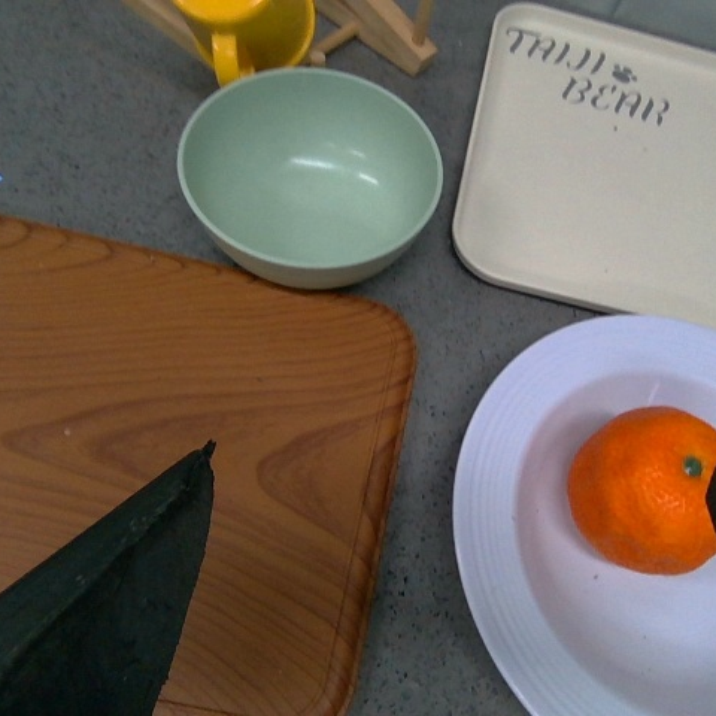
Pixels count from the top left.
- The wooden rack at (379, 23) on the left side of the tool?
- Yes
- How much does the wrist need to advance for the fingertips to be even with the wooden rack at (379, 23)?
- 40.6 centimetres
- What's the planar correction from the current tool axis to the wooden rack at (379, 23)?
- Left: 2.4 centimetres, up: 6.9 centimetres
